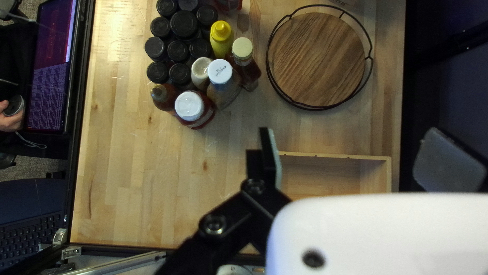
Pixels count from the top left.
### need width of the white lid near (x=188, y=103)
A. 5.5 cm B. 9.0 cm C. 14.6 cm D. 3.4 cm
A

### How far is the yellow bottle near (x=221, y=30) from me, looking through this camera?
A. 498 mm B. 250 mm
A

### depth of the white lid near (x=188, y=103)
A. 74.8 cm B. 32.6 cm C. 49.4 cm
C

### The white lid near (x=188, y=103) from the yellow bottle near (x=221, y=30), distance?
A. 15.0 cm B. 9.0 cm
A

